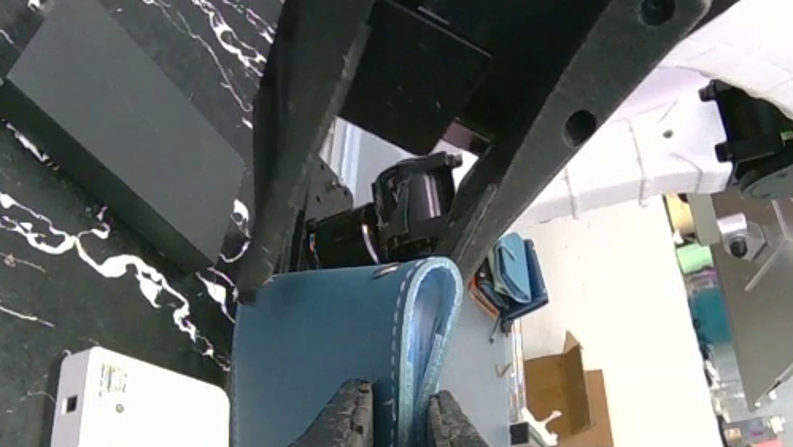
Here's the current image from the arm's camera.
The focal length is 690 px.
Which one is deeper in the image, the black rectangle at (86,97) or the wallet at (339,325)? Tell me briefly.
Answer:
Farther: the black rectangle
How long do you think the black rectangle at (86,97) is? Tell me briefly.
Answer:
15.5 cm or so.
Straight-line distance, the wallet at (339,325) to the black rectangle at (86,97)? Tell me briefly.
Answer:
About 30.8 cm, straight-line.
